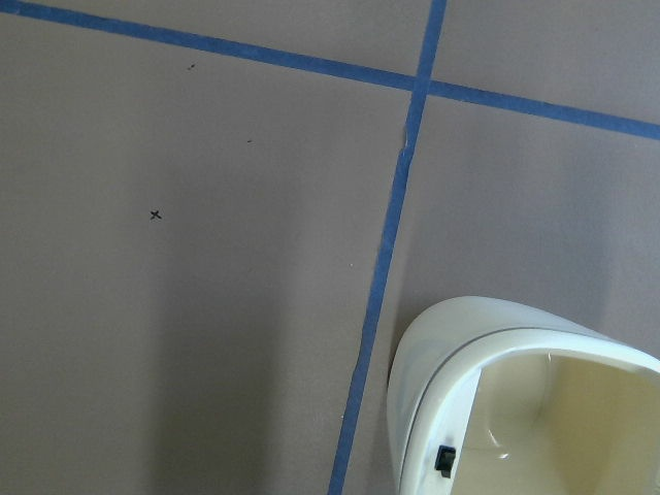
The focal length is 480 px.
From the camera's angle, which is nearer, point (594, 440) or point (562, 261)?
point (594, 440)

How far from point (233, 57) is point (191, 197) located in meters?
0.102

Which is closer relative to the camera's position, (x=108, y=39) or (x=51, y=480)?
(x=108, y=39)

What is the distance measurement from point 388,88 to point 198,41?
136mm

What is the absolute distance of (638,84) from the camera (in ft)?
1.079

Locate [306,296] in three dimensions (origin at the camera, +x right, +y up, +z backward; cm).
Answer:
(-1.8, -3.6, -34.4)

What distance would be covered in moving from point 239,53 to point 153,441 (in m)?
0.289

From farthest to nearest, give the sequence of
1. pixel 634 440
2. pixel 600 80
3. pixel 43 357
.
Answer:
1. pixel 43 357
2. pixel 600 80
3. pixel 634 440

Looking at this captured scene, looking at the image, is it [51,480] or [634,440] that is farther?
[51,480]

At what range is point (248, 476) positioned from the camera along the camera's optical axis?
0.354m

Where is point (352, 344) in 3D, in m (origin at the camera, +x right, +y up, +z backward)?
(0.015, -0.072, -0.345)

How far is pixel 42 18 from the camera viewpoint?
0.333 metres

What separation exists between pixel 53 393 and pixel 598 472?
37.3 cm

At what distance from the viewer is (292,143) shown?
336mm

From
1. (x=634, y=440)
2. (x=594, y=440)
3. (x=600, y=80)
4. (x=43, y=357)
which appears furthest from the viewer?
(x=43, y=357)

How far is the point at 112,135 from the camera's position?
1.108 feet

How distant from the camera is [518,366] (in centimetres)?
33.7

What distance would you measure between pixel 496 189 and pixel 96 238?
288 mm

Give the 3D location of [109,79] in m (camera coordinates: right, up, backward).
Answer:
(-0.156, 0.117, -0.335)

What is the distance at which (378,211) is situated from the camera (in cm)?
33.8

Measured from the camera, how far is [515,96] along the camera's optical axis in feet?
1.085

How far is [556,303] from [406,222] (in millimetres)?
122

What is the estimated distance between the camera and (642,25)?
0.326 meters
